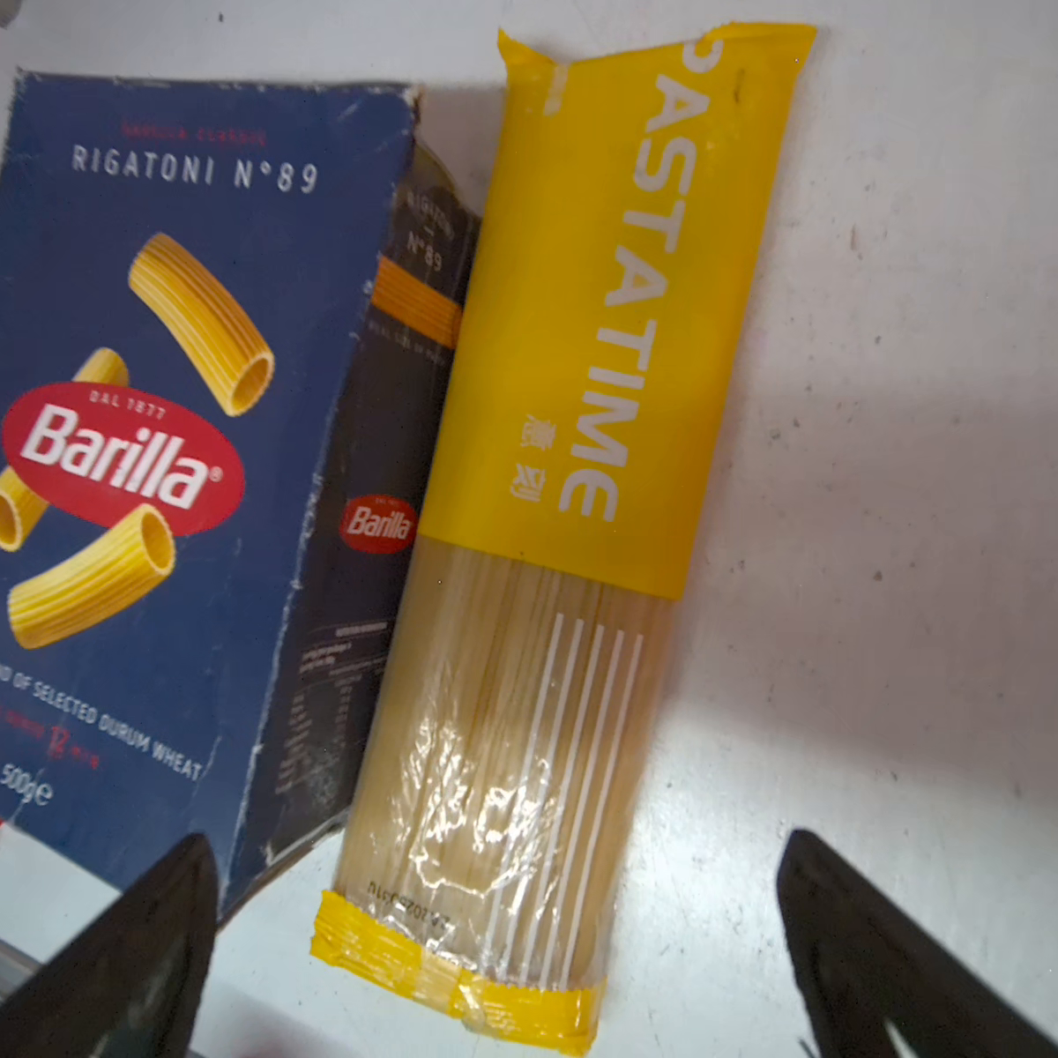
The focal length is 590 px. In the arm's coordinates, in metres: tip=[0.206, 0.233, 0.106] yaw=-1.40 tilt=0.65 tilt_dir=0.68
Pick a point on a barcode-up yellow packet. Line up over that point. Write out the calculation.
Barcode-up yellow packet: pixel (465, 905)
Where the gripper would land: (575, 746)
Offset right in the picture ≈ -0.031 m
Offset up in the picture ≈ -0.042 m
Picture right, in the arm's axes = (cos(yaw), sin(yaw)) = (cos(-1.40), sin(-1.40)) = (0.170, -0.985)
Picture up, in the arm's axes = (-sin(yaw), cos(yaw)) = (0.985, 0.170)
Move = offset right × picture right + offset up × picture up = -0.031 × (0.170, -0.985) + (-0.042) × (0.985, 0.170) = (-0.047, 0.023) m
New position = tip + move = (0.206, 0.233) + (-0.047, 0.023) = (0.159, 0.256) m
Distance to move = √((-0.047)² + 0.023²) = 0.052 m
Lined up before the move (within 0.02 m)? 0.052 ≥ 0.02, so no
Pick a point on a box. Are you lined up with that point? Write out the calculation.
Box: pixel (189, 416)
Where the gripper would land: (575, 746)
Offset right in the picture ≈ -0.090 m
Offset up in the picture ≈ 0.084 m
Picture right, in the arm's axes = (cos(yaw), sin(yaw)) = (cos(-1.40), sin(-1.40)) = (0.170, -0.985)
Picture up, in the arm's axes = (-sin(yaw), cos(yaw)) = (0.985, 0.170)
Move = offset right × picture right + offset up × picture up = -0.090 × (0.170, -0.985) + 0.084 × (0.985, 0.170) = (0.067, 0.103) m
New position = tip + move = (0.206, 0.233) + (0.067, 0.103) = (0.273, 0.336) m
Distance to move = √(0.067² + 0.103²) = 0.123 m
Lined up (within 0.02 m)? 0.123 ≥ 0.02, so no
